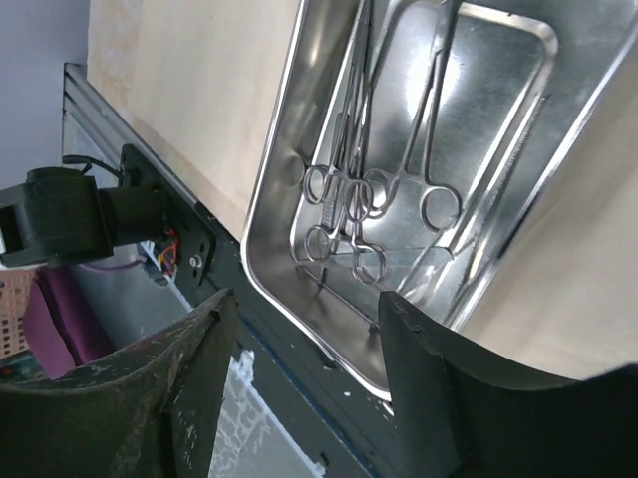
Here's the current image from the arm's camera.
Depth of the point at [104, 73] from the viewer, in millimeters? 489
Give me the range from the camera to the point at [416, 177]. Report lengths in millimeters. 234
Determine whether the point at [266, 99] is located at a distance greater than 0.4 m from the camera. No.
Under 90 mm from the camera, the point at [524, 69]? No.
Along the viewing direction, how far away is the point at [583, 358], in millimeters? 194
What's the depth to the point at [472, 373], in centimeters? 6.9
